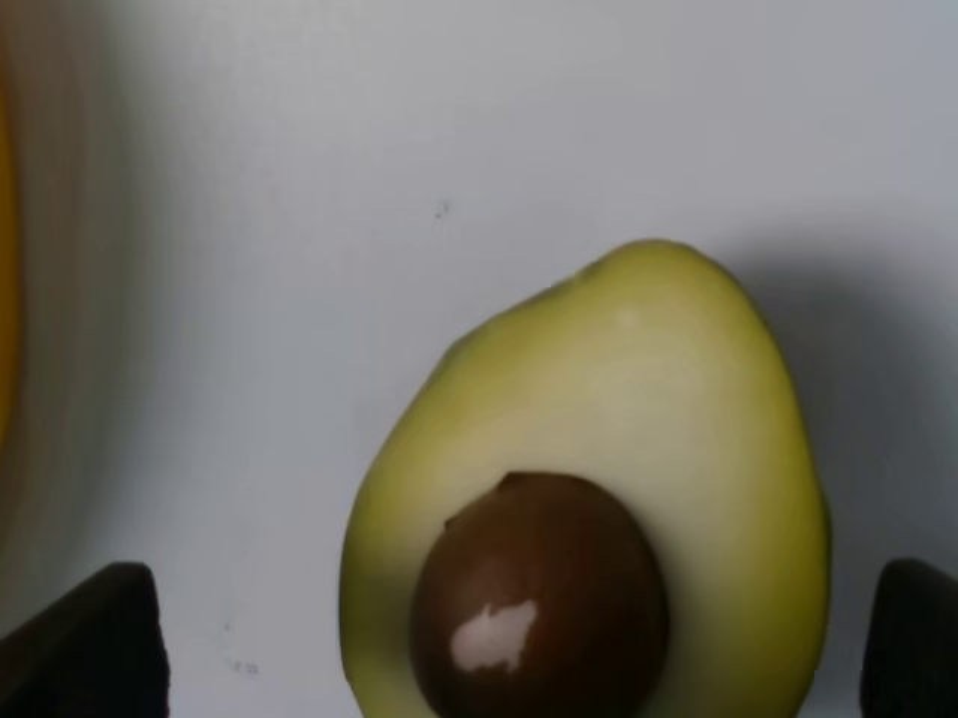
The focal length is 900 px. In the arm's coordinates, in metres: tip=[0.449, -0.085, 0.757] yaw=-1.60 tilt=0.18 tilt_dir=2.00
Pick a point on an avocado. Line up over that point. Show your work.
Avocado: at (599, 509)
Going straight down, the gripper lands at: (511, 596)
Offset right in the image ~ 0.011 m
Offset up in the image ~ 0.019 m
Image right, in the arm's axes = (cos(yaw), sin(yaw)) = (cos(-1.60), sin(-1.60)) = (-0.029, -1.000)
Image up, in the arm's axes = (-sin(yaw), cos(yaw)) = (1.000, -0.029)
Move = offset right * image right + offset up * image up = 0.011 * (-0.029, -1.000) + 0.019 * (1.000, -0.029) = (0.019, -0.012) m
Target = tip + move = (0.449, -0.085) + (0.019, -0.012) = (0.468, -0.097) m
Length of the move = sqrt(0.019**2 + (-0.012)**2) = 0.022 m
Lined up already (within 0.02 m)? 0.022 >= 0.02, so no
